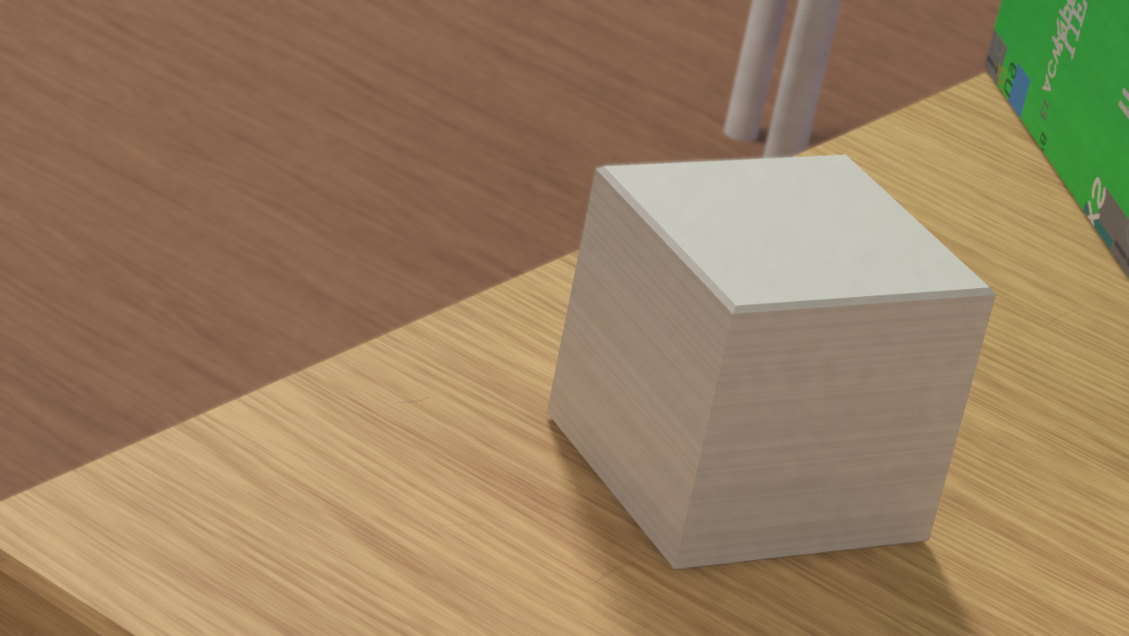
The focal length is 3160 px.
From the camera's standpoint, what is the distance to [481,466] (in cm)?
55.6

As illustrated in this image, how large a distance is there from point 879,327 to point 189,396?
157.9 cm

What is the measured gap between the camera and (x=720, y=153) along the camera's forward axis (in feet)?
8.410

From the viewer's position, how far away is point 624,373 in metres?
0.547

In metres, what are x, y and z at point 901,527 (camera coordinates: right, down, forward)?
(0.059, 0.037, 0.554)

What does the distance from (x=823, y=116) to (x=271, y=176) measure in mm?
527

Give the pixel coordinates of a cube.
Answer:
(765,357)

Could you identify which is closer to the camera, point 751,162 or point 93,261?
point 751,162

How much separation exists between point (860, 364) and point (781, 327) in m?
0.020

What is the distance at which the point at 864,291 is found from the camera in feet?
1.725

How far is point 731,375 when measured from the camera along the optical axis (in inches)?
20.43

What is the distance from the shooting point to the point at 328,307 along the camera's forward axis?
2218mm

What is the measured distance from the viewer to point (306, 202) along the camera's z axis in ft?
7.725

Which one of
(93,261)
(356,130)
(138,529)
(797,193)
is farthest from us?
(356,130)

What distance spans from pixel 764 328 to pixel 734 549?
0.044m

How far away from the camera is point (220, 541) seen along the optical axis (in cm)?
52.0

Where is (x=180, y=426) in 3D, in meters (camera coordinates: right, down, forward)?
(-0.067, 0.019, 0.550)

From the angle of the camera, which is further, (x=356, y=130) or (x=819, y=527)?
(x=356, y=130)
